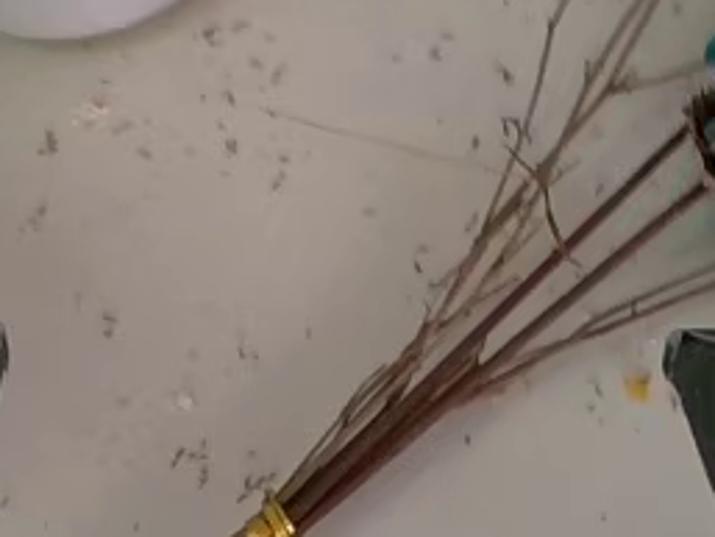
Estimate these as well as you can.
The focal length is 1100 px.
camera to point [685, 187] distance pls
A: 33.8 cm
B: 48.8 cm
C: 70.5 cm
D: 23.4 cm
D: 23.4 cm

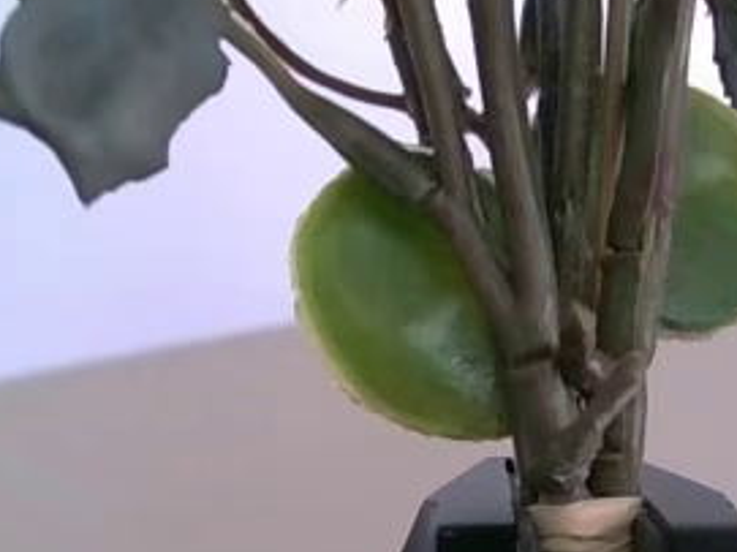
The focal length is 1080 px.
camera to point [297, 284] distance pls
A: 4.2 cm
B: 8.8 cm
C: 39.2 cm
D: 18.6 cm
B: 8.8 cm

